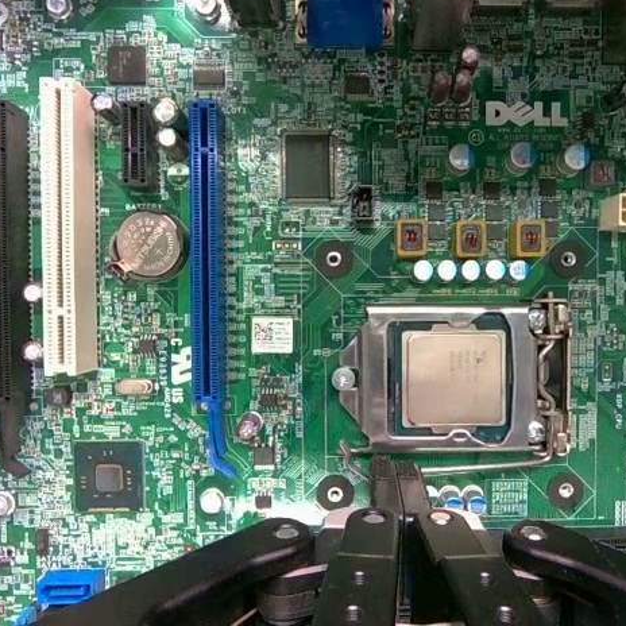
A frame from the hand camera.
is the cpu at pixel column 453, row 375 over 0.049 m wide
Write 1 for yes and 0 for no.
0
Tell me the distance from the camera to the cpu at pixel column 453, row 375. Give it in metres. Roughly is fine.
0.17 m
